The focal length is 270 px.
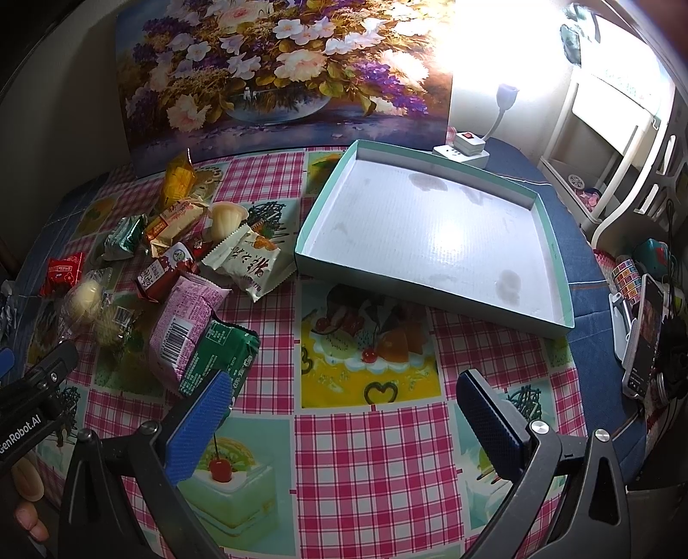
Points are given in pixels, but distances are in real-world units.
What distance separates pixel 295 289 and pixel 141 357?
177 mm

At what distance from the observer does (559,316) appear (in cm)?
22.0

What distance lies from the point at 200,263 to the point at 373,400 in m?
0.224

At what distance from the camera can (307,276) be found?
0.252 meters

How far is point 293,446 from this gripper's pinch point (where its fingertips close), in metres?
0.097

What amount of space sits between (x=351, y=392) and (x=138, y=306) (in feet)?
0.811

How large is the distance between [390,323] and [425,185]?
0.696 feet

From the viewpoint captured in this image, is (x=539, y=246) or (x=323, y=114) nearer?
(x=539, y=246)

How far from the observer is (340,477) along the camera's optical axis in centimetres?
16.0

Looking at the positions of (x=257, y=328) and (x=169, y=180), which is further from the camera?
(x=169, y=180)

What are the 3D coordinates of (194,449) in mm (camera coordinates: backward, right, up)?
(-68, -50, -52)

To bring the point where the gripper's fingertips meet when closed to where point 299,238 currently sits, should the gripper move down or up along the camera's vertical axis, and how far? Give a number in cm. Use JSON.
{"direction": "up", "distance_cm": 8.9}

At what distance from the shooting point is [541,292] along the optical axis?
9.59 inches

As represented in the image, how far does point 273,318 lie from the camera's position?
22.9 cm

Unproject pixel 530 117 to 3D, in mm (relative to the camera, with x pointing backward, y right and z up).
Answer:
(-386, 433, 412)

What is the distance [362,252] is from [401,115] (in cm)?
26.7

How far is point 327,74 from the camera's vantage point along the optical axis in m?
0.293

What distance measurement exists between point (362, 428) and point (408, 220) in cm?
22.4

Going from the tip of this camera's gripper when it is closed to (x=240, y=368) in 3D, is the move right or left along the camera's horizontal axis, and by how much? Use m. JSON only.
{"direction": "left", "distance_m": 0.080}

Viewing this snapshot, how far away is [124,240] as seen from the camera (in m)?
0.250

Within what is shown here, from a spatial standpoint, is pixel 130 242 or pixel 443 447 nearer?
pixel 443 447

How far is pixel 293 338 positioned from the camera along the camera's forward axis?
0.221m

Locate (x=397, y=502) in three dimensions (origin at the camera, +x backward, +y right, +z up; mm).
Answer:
(-149, 41, -153)

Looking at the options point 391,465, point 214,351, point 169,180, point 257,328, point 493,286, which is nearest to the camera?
point 391,465

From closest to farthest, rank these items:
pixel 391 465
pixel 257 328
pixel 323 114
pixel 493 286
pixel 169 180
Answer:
pixel 391 465 < pixel 257 328 < pixel 493 286 < pixel 169 180 < pixel 323 114

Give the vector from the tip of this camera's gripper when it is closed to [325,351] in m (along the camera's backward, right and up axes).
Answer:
(-0.086, -0.016, -0.010)

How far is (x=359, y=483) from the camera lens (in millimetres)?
158
